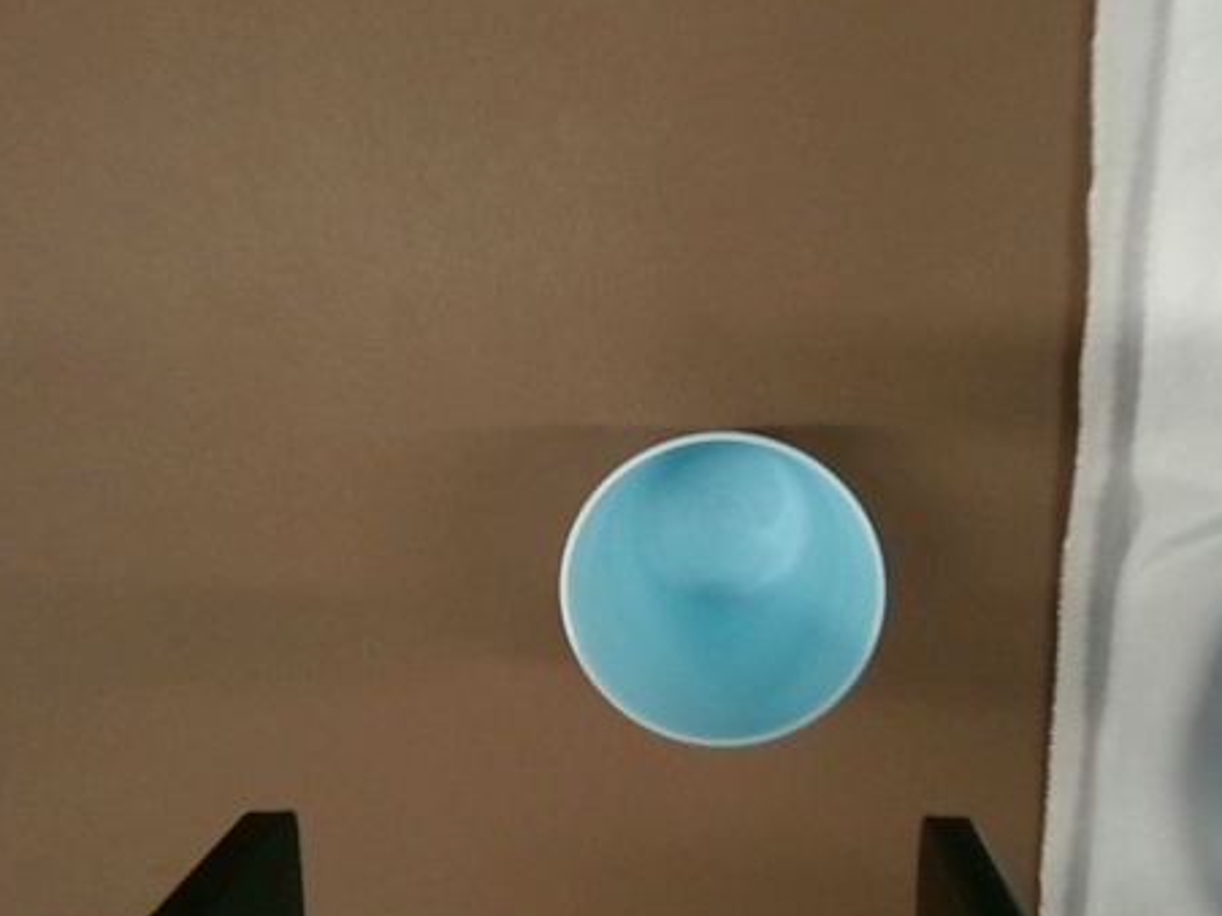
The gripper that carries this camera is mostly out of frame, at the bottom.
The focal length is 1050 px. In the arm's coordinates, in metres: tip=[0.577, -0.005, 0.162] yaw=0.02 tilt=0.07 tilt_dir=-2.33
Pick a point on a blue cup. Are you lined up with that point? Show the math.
Blue cup: at (724, 562)
Where the gripper would land: (662, 637)
Gap right in the picture ≈ 0.017 m
Gap up in the picture ≈ 0.014 m
Picture right, in the arm's axes = (cos(yaw), sin(yaw)) = (cos(0.02), sin(0.02)) = (1.000, 0.020)
Picture up, in the arm's axes = (-sin(yaw), cos(yaw)) = (-0.020, 1.000)
Move = gap right × picture right + gap up × picture up = 0.017 × (1.000, 0.020) + 0.014 × (-0.020, 1.000) = (0.017, 0.014) m
Target = tip + move = (0.577, -0.005) + (0.017, 0.014) = (0.594, 0.009) m
Distance to move = √(0.017² + 0.014²) = 0.022 m
Lined up (within 0.02 m)? 0.022 ≥ 0.02, so no
